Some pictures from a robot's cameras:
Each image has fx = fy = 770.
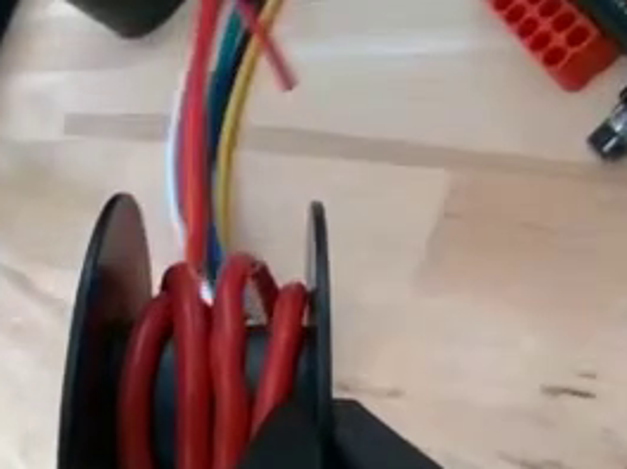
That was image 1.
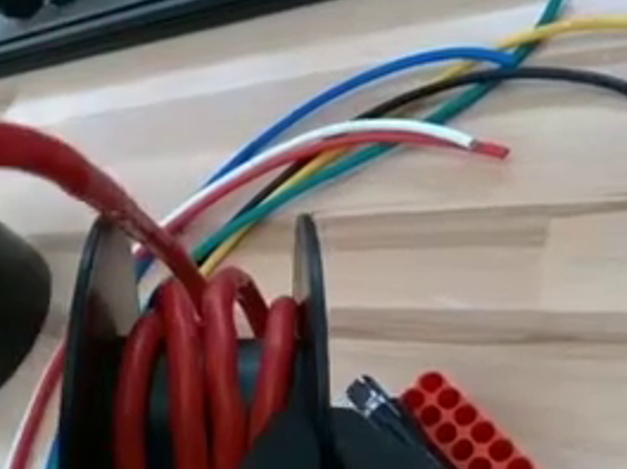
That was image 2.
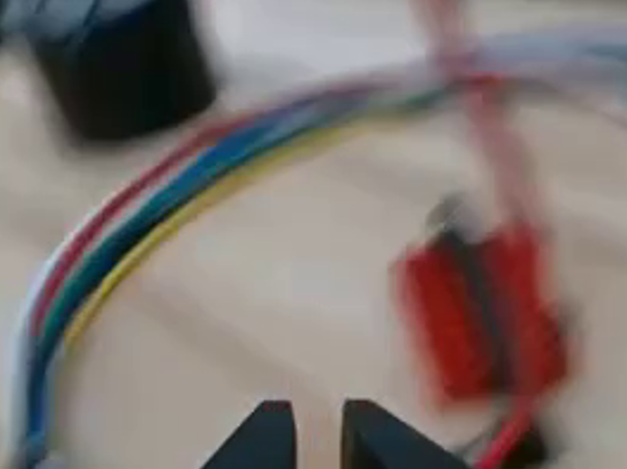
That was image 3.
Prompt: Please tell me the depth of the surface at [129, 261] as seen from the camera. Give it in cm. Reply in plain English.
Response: The depth is 34.8 cm.

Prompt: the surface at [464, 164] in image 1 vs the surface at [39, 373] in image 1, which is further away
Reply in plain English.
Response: That's the surface at [39, 373] in image 1.

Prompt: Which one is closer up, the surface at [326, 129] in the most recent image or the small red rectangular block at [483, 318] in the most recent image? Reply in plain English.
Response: The small red rectangular block at [483, 318] in the most recent image is closer to the camera.

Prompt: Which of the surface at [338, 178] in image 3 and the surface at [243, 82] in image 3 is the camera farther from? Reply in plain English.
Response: It's the surface at [243, 82] in image 3.

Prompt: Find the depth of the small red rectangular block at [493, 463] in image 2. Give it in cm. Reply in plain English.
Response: About 22.4 cm from the camera.

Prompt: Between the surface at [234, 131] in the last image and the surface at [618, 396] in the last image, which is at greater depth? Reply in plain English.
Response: The more distant is the surface at [234, 131] in the last image.

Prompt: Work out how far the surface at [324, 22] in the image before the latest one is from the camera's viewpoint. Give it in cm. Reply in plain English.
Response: I'd say 41.3 cm.

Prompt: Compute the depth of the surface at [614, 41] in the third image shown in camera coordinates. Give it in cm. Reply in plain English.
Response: Maybe 41.7 cm.

